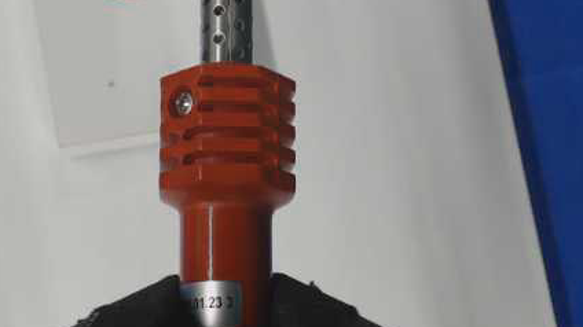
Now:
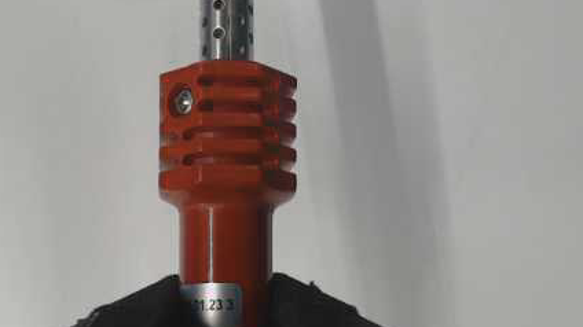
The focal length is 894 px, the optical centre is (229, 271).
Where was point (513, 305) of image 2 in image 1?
out of view
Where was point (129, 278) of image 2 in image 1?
out of view
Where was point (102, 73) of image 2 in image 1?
[60, 258]
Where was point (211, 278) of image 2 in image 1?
moved
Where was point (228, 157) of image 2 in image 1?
moved
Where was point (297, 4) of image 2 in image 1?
hidden
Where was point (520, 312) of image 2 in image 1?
out of view
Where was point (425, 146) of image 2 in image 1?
hidden
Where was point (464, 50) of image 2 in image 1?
[339, 226]
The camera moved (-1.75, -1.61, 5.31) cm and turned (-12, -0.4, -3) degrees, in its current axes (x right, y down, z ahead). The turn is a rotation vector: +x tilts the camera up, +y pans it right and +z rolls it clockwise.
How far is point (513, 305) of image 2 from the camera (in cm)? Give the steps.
In image 1: out of view, so can't triangulate
Depth ≈ 21.6 cm
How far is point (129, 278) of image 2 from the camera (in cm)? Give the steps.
In image 1: out of view, so can't triangulate
Depth ≈ 21.4 cm
